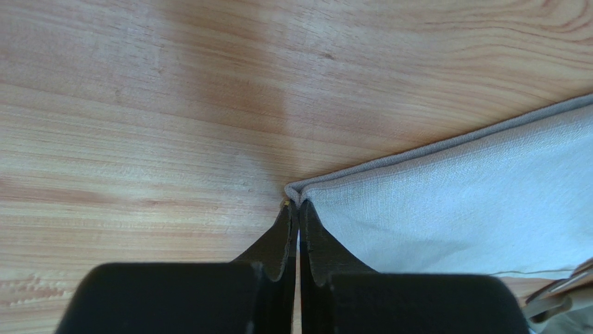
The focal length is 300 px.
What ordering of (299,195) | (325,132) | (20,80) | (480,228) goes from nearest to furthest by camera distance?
(20,80)
(325,132)
(299,195)
(480,228)

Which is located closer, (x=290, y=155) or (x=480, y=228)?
(x=290, y=155)

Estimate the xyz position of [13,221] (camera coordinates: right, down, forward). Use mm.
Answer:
(-119, 21, 123)

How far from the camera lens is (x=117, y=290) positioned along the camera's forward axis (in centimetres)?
3.1

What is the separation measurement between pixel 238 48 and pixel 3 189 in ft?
0.34

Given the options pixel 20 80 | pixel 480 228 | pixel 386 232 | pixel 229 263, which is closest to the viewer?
pixel 229 263

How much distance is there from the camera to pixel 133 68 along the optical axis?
91 mm

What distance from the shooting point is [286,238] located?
9.5 cm

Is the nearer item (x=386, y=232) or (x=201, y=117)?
(x=201, y=117)

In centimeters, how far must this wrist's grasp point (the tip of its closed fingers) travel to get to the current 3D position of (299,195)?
0.6

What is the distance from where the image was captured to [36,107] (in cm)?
9.2

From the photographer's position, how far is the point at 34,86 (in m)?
0.09

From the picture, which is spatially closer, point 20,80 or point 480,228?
point 20,80

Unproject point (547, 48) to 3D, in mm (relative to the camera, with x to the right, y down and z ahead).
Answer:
(101, -50, 122)

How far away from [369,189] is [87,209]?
12.9 centimetres

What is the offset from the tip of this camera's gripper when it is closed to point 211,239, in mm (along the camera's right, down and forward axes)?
(-48, 19, 16)

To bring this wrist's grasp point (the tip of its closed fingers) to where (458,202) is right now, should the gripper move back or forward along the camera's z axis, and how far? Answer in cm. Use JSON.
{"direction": "forward", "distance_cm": 3.0}

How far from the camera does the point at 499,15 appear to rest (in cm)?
10.6

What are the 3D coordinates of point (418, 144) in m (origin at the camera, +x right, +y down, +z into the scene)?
(0.058, -0.012, 0.147)

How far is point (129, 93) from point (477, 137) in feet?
0.51

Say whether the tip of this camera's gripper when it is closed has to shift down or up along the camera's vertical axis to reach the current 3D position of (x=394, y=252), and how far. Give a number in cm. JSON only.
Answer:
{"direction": "down", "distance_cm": 3.8}

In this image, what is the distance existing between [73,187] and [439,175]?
16.7cm

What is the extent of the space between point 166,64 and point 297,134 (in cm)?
5.5

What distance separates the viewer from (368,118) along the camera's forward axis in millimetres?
127

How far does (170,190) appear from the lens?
131mm

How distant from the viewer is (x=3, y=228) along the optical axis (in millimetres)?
125

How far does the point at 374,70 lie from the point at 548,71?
8.5cm
